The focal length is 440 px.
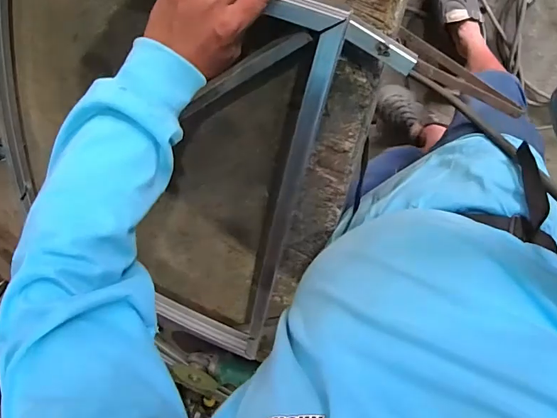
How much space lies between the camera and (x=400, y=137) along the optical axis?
4.029ft

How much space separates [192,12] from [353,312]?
0.269 meters

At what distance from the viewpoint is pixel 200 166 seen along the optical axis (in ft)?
1.964

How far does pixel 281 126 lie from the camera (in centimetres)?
52.4

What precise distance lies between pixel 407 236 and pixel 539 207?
6.63 inches

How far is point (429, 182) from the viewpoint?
49.1 centimetres

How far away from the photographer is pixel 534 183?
1.342 feet

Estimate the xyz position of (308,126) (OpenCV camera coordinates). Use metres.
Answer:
(0.030, -0.083, 0.435)

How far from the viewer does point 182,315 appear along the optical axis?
815 millimetres

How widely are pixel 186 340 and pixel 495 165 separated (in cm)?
82.3

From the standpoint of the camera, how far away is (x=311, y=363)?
294mm

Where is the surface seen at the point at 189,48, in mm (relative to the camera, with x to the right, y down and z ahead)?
(-79, -131, 347)

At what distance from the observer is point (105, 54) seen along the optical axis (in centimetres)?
56.2

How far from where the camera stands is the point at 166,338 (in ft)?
3.318

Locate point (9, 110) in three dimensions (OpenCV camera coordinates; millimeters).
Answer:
(-479, -142, 649)
